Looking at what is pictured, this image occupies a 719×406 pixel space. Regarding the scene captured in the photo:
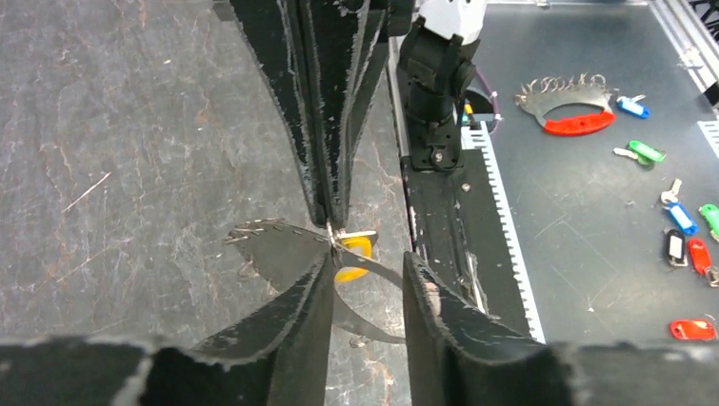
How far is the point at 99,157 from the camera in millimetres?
533

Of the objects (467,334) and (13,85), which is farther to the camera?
(13,85)

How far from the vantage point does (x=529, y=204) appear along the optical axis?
523mm

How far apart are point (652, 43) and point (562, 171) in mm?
359

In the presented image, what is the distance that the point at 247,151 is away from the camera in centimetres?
54.7

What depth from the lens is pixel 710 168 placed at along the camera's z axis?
565 millimetres

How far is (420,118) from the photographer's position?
0.559m

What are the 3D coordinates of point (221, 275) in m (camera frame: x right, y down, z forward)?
(-0.154, 0.081, 0.462)

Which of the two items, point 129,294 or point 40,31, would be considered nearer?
point 129,294

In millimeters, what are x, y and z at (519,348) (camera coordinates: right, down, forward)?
(27, 24, 67)

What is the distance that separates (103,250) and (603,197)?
2.033ft

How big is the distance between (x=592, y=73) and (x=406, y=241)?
43.7cm

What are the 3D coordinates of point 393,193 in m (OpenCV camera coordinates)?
(0.044, -0.012, 0.525)

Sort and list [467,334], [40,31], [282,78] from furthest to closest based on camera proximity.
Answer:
[40,31] → [282,78] → [467,334]

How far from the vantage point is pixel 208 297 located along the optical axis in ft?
1.477

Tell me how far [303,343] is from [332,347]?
377mm

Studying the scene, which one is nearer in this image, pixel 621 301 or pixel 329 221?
pixel 329 221

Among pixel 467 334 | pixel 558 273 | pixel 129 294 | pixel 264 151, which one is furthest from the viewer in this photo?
pixel 264 151

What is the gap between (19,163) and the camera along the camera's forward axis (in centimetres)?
52.3

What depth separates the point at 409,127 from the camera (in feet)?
1.854

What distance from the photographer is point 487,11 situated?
0.717 meters

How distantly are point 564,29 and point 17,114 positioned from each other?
0.844m

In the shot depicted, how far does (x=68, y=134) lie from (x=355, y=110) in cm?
54.8
